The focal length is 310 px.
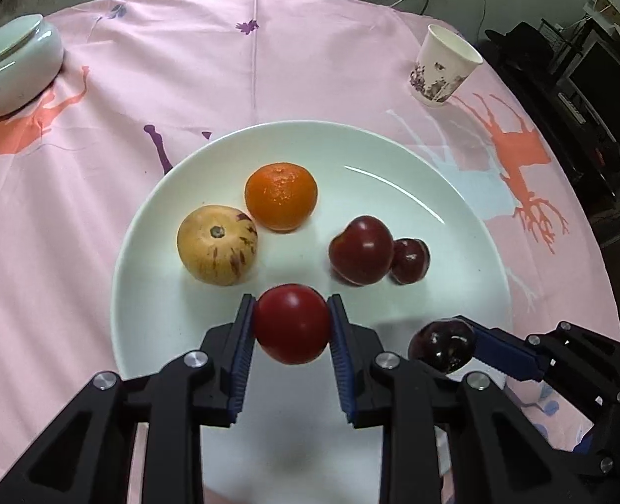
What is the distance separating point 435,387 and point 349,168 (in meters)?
0.178

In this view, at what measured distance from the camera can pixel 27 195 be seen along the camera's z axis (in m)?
0.166

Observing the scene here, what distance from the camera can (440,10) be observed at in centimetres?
76.1

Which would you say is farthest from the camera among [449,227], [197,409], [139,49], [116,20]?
[116,20]

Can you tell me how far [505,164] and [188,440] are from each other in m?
0.370

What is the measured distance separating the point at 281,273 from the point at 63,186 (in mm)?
182

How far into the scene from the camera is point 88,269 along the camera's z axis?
161 mm

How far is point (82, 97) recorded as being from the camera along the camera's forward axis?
21.3 centimetres

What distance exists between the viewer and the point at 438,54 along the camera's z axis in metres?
0.249

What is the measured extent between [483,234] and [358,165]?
0.364 ft

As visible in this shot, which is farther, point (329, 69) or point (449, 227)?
point (329, 69)

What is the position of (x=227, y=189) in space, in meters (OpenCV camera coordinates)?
(-0.054, -0.040, 0.192)

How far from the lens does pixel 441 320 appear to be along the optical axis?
0.433 feet

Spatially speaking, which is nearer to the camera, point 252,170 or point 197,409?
point 197,409

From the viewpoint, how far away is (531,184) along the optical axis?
284 millimetres

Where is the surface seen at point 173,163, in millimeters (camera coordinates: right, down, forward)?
(-102, -65, 205)

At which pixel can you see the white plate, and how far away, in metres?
(464, 227), 0.215 metres

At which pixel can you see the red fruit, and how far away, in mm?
(291, 330), 106 mm

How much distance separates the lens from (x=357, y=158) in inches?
8.76
